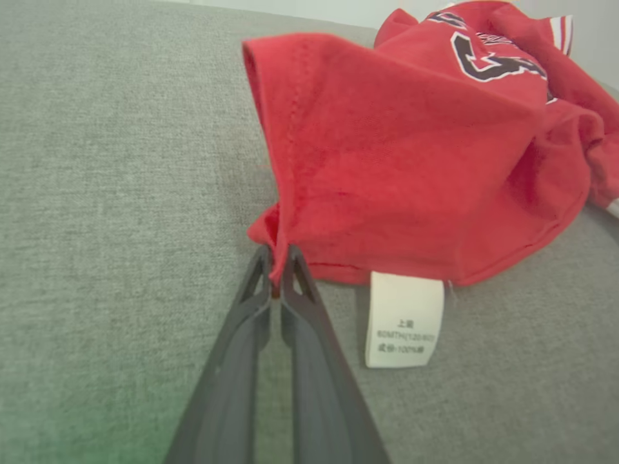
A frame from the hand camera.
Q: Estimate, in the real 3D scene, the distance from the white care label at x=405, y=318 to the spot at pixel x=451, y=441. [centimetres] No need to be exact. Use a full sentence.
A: The vector from the white care label at x=405, y=318 to the spot at pixel x=451, y=441 has a length of 4 centimetres.
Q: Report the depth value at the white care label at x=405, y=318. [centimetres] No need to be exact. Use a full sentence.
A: The z-distance from the camera to the white care label at x=405, y=318 is 11 centimetres.
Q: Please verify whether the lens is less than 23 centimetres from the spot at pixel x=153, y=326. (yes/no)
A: Yes.
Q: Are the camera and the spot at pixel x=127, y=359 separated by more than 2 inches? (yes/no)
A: Yes.
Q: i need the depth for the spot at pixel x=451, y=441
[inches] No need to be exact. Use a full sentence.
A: Measured from the camera, the spot at pixel x=451, y=441 is 4 inches away.
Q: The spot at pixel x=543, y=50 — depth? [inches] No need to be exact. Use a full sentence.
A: Seen from the camera, the spot at pixel x=543, y=50 lies at a depth of 10 inches.
